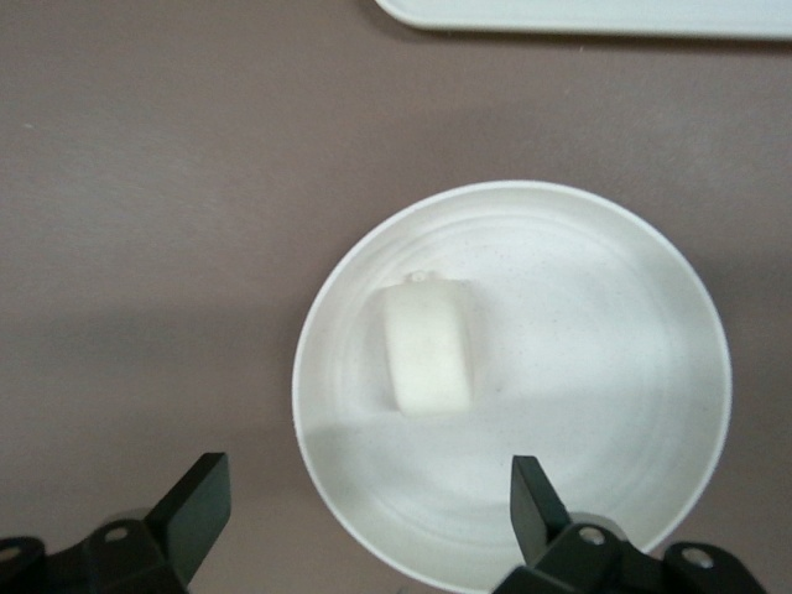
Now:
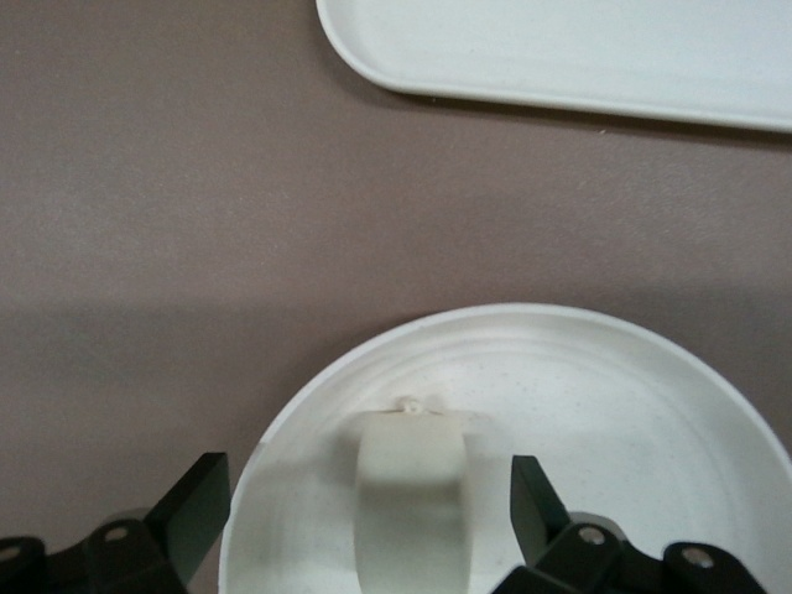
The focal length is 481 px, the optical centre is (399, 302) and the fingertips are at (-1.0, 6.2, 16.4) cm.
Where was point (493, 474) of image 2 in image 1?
[486, 323]
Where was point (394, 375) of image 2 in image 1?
[405, 255]
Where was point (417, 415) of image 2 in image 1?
[422, 282]
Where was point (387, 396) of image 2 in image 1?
[400, 273]
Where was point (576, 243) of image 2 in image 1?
[559, 138]
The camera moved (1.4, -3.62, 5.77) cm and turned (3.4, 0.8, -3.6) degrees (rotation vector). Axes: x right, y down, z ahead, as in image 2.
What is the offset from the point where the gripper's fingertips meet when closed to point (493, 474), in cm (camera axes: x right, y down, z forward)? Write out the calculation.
Same point in image 1: (486, 323)
Lens distortion: small
With the camera's turn undone = (486, 323) rotated by (-3.4, -0.8, 3.6) degrees = (477, 357)
Disparity in y = 357 − 474 = -117 px
Pixels from centre = 357 − 302 = 55 px
Depth = (focal length × move down − pixels from centre × move ahead) ÷ disparity = (481 × (-3.62) − 55 × 5.77) ÷ (-117) = (-1741.22 − 317.35) ÷ (-117) = -2058.57 ÷ (-117) = 17.6 cm
Right of the camera = (x − centre x) × depth ÷ focal length = (493 − 399) × 17.6 ÷ 481 = 3.4 cm
Down from the camera = (y − centre y) × depth ÷ focal length = (474 − 302) × 17.6 ÷ 481 = 6.3 cm
From the fingertips = (right, down, depth) − fingertips = (3.4, 6.3, 17.6) − (-1.0, 6.2, 16.4) = (4.4, 0.1, 1.2) cm
Between the fingers? maybe
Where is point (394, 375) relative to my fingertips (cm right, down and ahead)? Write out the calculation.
Same point in image 1: (405, 255)
Lens distortion: small
With the camera's turn undone = (405, 255) rotated by (-3.4, -0.8, 3.6) degrees = (400, 284)
Disparity in y = 284 − 375 = -91 px
Pixels from centre = 284 − 302 = -18 px
Depth = (focal length × move down − pixels from centre × move ahead) ÷ disparity = (481 × (-3.62) − (-18) × 5.77) ÷ (-91) = (-1741.22 − (-103.86)) ÷ (-91) = -1637.36 ÷ (-91) = 18.0 cm
Right of the camera = (x − centre x) × depth ÷ focal length = (394 − 399) × 18.0 ÷ 481 = -0.2 cm
Down from the camera = (y − centre y) × depth ÷ focal length = (375 − 302) × 18.0 ÷ 481 = 2.7 cm
From the fingertips = (right, down, depth) − fingertips = (-0.2, 2.7, 18.0) − (-1.0, 6.2, 16.4) = (0.8, -3.5, 1.6) cm
Between the fingers? no
